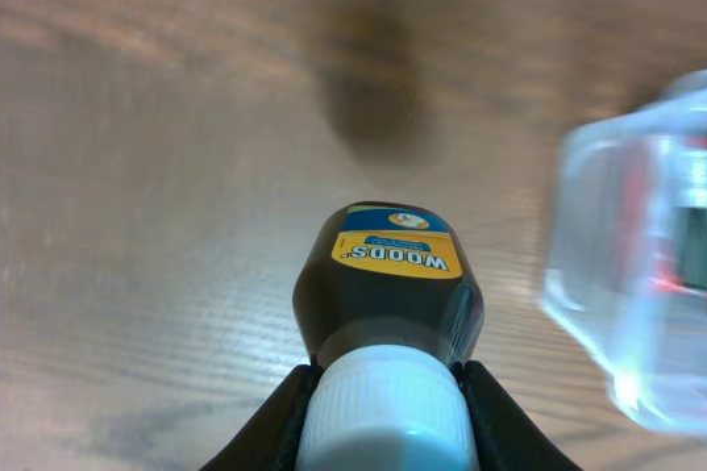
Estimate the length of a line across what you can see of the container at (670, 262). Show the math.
Physical size ≈ 21.7 cm
Edge pixels: (668, 87), (668, 430)
Apparent size = 430 − 87 = 343 px
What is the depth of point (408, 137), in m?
0.239
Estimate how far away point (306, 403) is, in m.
0.078
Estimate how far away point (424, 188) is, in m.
0.243
